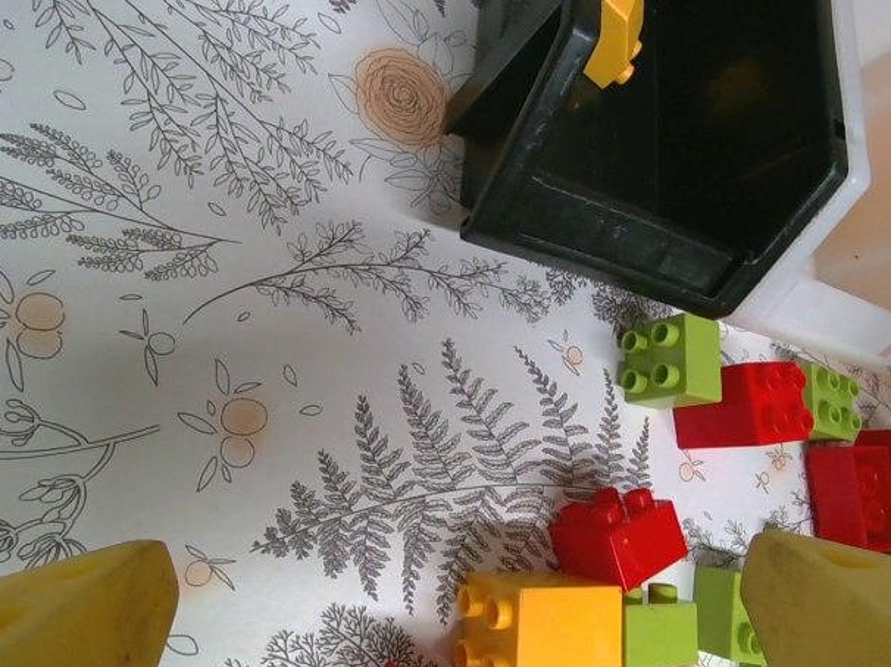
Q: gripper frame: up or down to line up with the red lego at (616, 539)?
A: In the end effector's frame, the vertical direction toward the red lego at (616, 539) is down.
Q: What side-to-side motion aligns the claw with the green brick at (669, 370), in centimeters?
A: Estimate: 7.9 centimeters to the right.
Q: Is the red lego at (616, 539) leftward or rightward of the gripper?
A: Right.
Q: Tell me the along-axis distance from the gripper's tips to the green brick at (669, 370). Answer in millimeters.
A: 117 millimeters more.
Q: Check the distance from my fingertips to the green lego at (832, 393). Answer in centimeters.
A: Around 25.2 centimeters, I'd say.
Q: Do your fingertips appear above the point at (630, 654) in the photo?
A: Yes.
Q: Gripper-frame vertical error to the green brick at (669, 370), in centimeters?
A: The gripper should go 2.5 centimeters down.
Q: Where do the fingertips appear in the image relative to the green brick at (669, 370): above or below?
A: In the image, the fingertips are below the green brick at (669, 370).
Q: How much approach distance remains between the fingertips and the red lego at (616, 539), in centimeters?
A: Still 6.8 centimeters.
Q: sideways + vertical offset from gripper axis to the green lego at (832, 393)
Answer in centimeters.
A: It's 18.0 centimeters to the right and 6.2 centimeters down in the gripper's frame.
